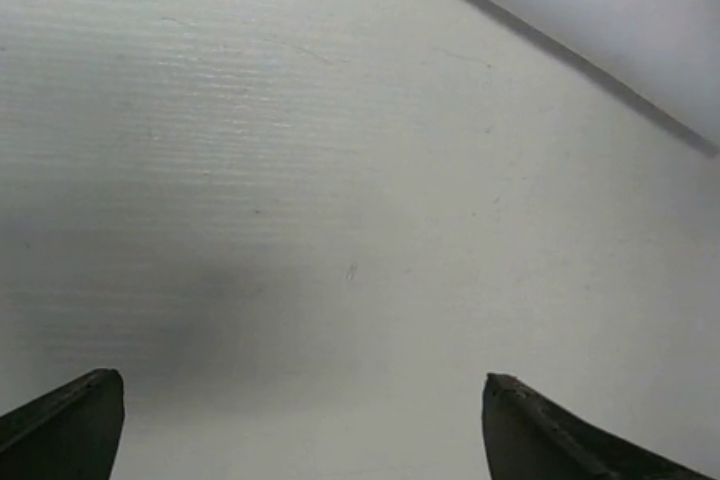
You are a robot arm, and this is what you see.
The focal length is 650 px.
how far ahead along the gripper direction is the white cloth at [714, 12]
about 17.9 cm
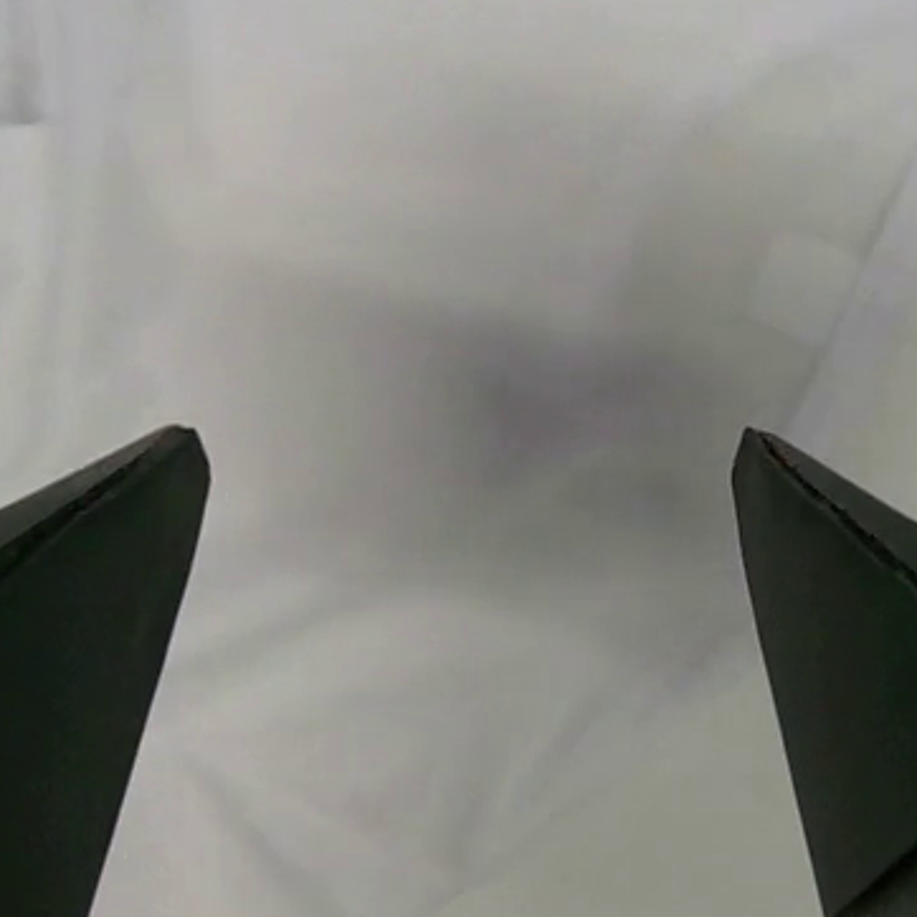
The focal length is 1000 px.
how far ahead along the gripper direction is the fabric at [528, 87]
about 11.9 cm
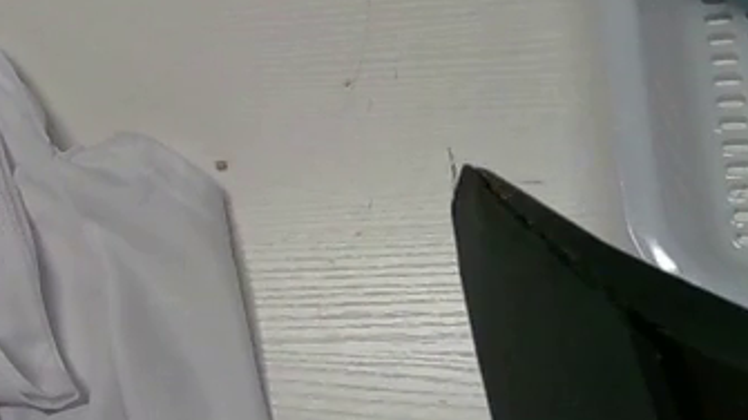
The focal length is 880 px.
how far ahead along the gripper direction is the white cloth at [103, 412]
about 5.5 cm
